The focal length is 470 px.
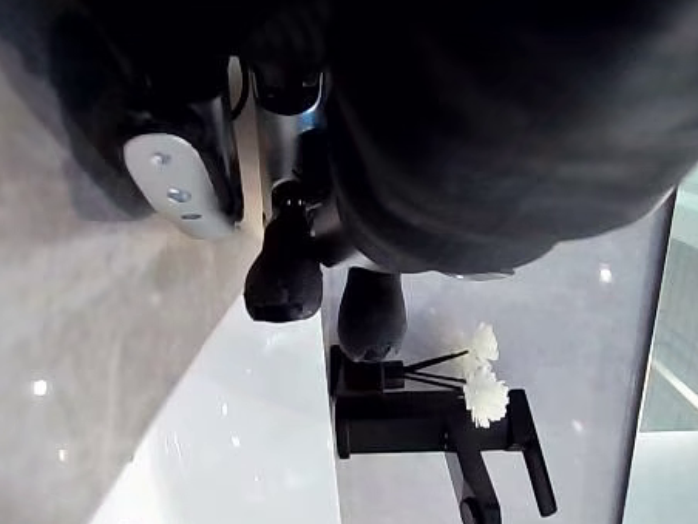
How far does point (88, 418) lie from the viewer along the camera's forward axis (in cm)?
9.6

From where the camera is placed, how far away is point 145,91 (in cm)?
8.4

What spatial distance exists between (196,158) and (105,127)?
0.018 metres

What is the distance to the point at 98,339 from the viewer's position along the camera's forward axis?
0.324 ft

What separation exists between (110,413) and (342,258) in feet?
0.202

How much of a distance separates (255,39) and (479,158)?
0.041m

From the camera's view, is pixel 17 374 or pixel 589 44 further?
pixel 17 374

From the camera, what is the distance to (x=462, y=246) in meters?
0.074

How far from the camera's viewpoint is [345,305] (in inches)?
4.59

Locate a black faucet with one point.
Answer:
(447, 435)

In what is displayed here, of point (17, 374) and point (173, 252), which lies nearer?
point (17, 374)

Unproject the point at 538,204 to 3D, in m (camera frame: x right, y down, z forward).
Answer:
(0.026, -0.008, 0.065)

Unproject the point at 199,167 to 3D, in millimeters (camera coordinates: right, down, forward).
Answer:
(-30, -19, 94)

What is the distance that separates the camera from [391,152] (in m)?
0.064

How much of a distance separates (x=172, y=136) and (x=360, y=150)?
0.039 metres

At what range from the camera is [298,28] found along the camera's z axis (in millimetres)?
71

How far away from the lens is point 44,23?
0.246ft

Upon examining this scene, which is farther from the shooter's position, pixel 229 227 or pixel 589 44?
pixel 229 227
